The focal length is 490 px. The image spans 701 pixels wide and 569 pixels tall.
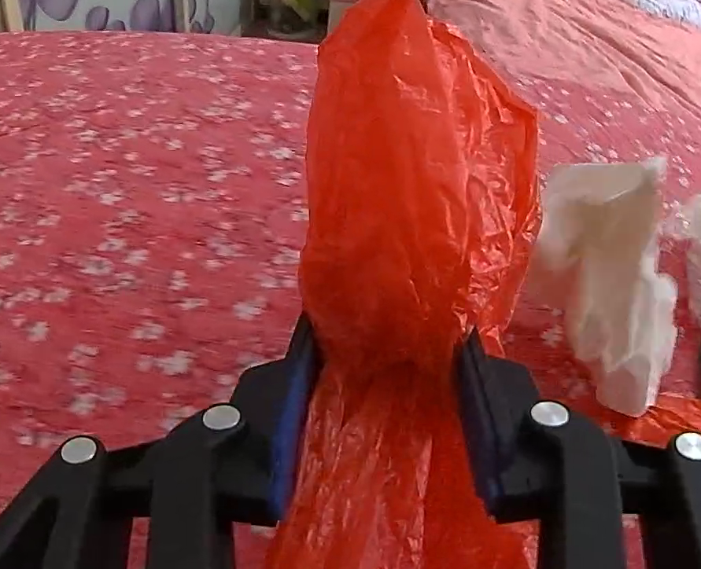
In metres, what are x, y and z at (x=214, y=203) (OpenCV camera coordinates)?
(-0.074, -0.042, 0.253)

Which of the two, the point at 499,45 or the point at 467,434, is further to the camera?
the point at 499,45

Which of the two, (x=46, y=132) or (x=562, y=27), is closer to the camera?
(x=46, y=132)

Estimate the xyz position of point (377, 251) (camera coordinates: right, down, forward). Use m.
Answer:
(0.006, -0.007, 0.104)

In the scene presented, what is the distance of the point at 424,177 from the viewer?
0.330ft

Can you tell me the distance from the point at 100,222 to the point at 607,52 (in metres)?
1.439

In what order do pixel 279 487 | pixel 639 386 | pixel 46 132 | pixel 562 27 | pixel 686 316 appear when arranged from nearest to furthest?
pixel 279 487
pixel 639 386
pixel 686 316
pixel 46 132
pixel 562 27

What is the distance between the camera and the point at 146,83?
33.1 centimetres

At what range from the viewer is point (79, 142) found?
0.278 metres

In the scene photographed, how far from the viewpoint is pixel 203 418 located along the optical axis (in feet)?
0.264

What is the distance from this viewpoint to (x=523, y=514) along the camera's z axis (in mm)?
69

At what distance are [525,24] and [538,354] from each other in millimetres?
1355

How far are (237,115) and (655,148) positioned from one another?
13.07 inches

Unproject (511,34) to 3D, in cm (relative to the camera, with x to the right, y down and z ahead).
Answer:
(44.0, -67.4, 115.0)

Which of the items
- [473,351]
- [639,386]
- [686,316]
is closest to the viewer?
[473,351]

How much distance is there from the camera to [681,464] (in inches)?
2.38

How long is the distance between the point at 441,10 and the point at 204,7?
91.2 centimetres

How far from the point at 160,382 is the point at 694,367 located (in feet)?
0.815

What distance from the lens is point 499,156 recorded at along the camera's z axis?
0.391ft

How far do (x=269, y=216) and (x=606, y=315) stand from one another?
0.169m

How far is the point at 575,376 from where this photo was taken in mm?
196

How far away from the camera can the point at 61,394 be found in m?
0.175

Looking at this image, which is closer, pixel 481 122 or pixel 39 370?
pixel 481 122
